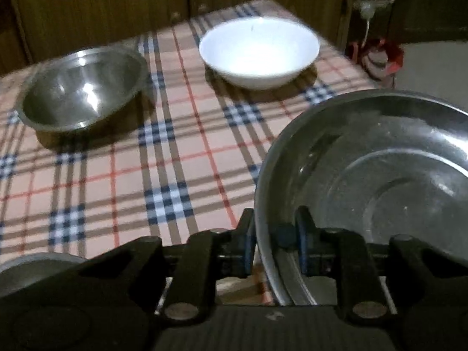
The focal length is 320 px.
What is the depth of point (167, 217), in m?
0.25
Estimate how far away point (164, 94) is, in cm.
37.9
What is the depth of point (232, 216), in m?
0.26
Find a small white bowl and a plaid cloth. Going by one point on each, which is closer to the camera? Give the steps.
Small white bowl: pixel (256, 53), depth ≈ 43.2 cm
Plaid cloth: pixel (175, 169), depth ≈ 29.3 cm
Compare the depths: 29.3 < 43.2
Answer: plaid cloth
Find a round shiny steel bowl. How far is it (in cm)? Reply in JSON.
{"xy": [75, 91], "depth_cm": 35.2}
